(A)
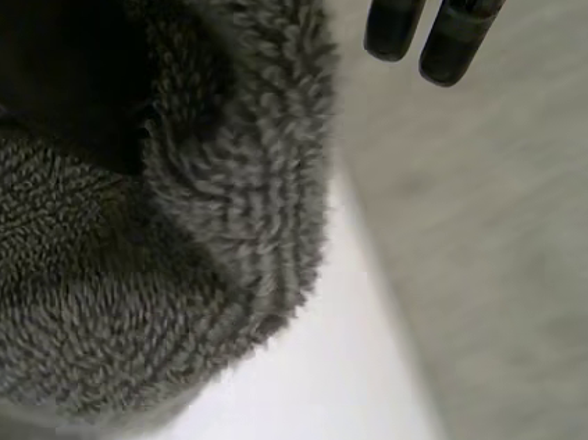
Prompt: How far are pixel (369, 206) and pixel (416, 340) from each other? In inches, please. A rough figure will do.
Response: 6 in.

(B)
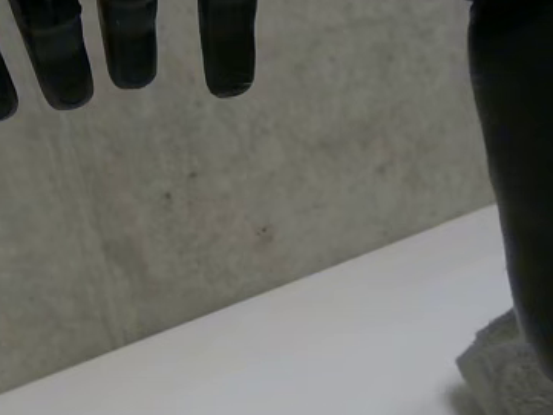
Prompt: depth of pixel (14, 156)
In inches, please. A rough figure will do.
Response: 24 in.

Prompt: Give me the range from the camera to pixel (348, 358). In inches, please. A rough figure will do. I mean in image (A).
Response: 18 in.

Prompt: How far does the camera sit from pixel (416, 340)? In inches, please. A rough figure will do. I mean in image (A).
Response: 25 in.

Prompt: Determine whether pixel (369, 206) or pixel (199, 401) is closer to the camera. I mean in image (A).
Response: Pixel (199, 401).

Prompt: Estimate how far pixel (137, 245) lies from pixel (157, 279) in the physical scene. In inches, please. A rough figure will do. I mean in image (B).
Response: 2 in.

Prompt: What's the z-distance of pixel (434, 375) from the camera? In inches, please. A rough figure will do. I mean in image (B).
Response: 17 in.

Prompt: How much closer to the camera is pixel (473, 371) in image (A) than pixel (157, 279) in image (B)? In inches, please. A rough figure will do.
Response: 4 in.

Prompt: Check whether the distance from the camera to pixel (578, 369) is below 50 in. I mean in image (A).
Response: Yes.

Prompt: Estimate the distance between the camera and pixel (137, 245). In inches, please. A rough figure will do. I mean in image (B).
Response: 27 in.

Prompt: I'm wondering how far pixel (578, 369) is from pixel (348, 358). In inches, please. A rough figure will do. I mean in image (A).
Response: 10 in.

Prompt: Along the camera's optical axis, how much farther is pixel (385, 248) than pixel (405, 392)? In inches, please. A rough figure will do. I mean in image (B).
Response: 16 in.

